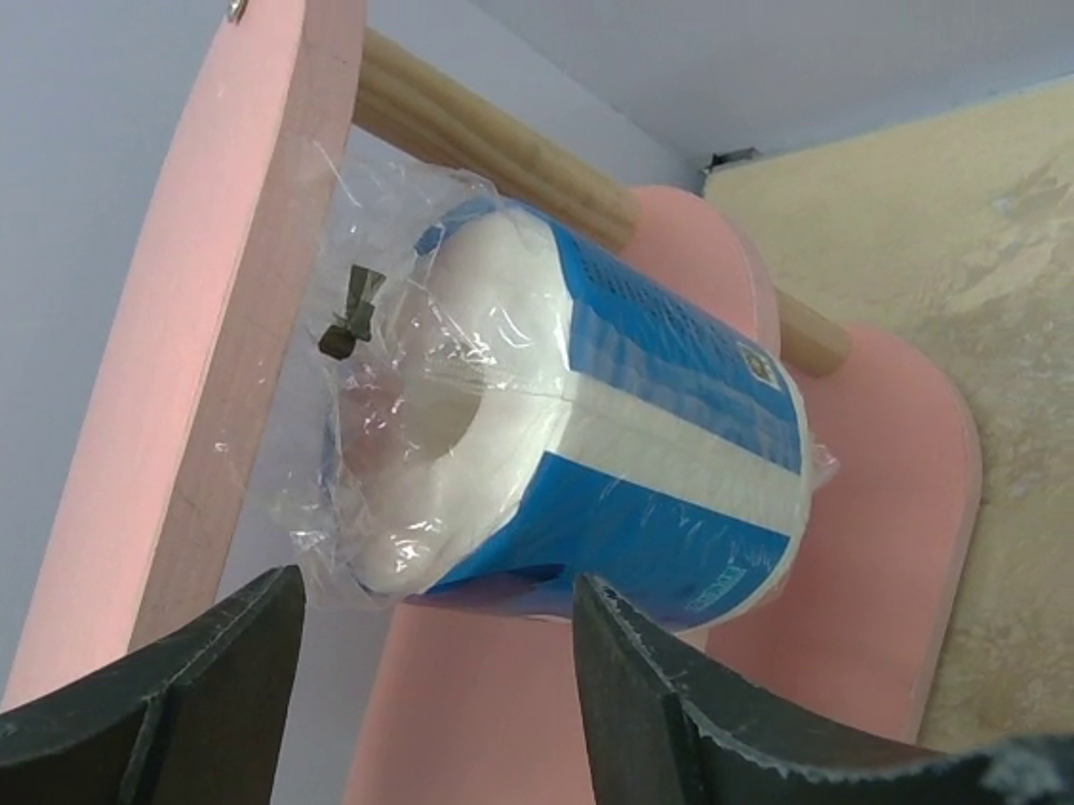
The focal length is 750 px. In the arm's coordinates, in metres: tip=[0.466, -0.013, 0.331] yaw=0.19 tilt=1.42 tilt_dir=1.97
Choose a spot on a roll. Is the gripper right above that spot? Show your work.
Roll: pixel (555, 423)
Spot straight below the gripper: (1035, 716)
Offset right in the image ~ 0.022 m (as if seen from straight overhead; perspective puts the point's pixel left of the landing spot)
Offset up in the image ~ 0.031 m
Image right, in the arm's axes = (cos(yaw), sin(yaw)) = (cos(0.19), sin(0.19)) = (0.982, 0.189)
Image up, in the arm's axes = (-sin(yaw), cos(yaw)) = (-0.189, 0.982)
Move = offset right * image right + offset up * image up = 0.022 * (0.982, 0.189) + 0.031 * (-0.189, 0.982) = (0.016, 0.035) m
Target = tip + move = (0.466, -0.013) + (0.016, 0.035) = (0.482, 0.022) m
Length of the move = sqrt(0.016**2 + 0.035**2) = 0.038 m
Lined up (within 0.02 m)? 0.038 >= 0.02, so no
